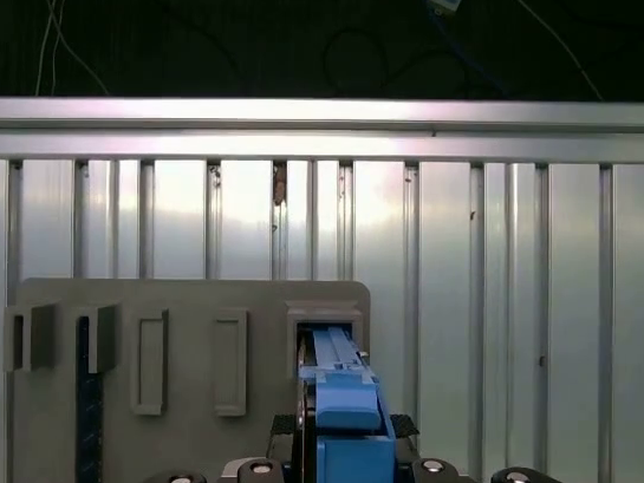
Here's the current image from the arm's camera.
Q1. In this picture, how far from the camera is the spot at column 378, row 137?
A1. approx. 28.7 cm

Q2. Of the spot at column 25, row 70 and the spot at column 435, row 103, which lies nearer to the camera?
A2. the spot at column 435, row 103

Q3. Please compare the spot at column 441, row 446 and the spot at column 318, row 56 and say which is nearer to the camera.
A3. the spot at column 441, row 446

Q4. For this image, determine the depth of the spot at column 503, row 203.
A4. approx. 28.8 cm

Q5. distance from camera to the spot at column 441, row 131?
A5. approx. 29.0 cm

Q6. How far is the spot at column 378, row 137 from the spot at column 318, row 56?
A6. approx. 90.1 cm

